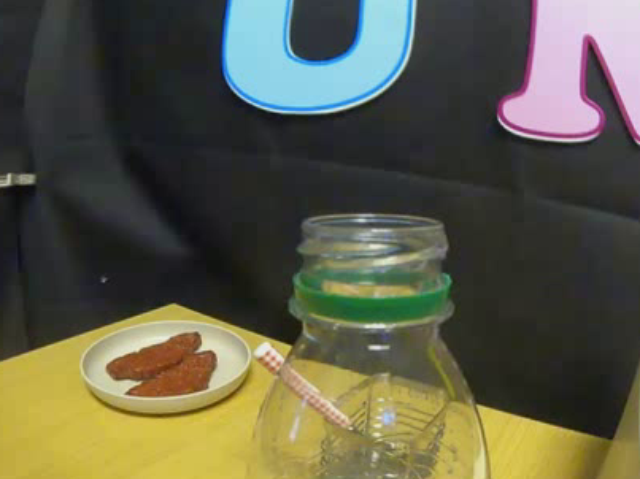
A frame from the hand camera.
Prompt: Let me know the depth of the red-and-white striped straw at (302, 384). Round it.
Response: approximately 4 inches

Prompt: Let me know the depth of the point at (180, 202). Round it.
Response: approximately 32 inches

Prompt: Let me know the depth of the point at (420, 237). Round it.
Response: approximately 4 inches

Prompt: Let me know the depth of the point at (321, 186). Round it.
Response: approximately 26 inches

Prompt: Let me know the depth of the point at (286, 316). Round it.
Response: approximately 29 inches

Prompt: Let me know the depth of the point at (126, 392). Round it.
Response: approximately 20 inches

